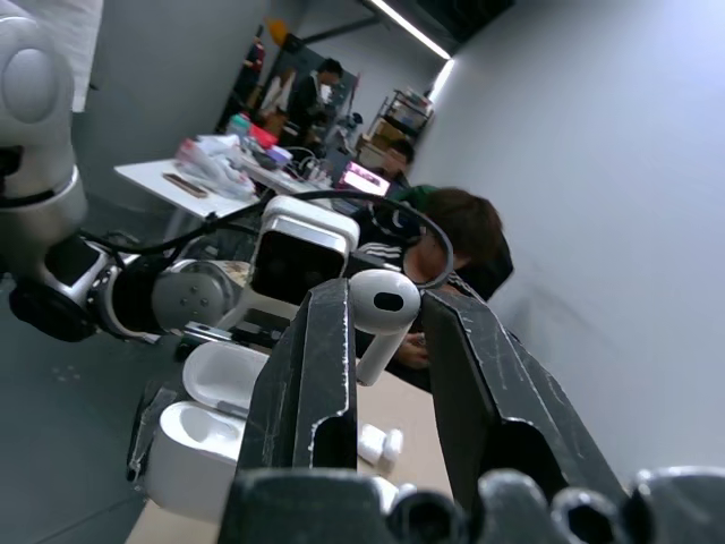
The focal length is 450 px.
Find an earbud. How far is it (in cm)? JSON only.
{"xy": [381, 311], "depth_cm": 10.2}
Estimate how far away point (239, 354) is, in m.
0.15
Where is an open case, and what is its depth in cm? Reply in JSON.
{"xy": [210, 424], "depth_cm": 13.1}
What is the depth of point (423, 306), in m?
0.10
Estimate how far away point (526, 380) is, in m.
0.07
